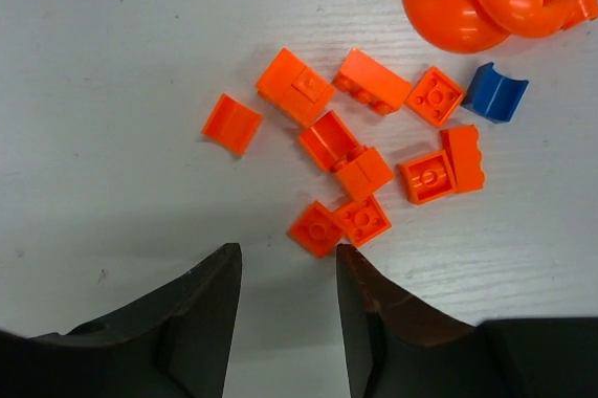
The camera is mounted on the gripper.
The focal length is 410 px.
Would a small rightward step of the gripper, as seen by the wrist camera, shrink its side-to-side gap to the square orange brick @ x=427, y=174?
yes

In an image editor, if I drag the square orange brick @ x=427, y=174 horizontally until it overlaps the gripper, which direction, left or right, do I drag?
left

